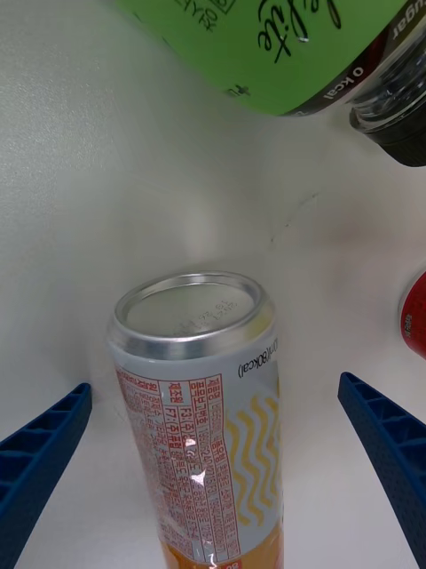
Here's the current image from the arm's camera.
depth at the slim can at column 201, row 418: 93 millimetres.
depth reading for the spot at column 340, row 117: 126 millimetres.
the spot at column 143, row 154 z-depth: 114 millimetres.
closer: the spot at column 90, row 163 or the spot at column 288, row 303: The spot at column 90, row 163.
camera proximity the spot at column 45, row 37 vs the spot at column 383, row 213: The spot at column 45, row 37.
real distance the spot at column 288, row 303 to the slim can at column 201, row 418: 73 millimetres.
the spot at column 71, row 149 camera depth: 108 millimetres.
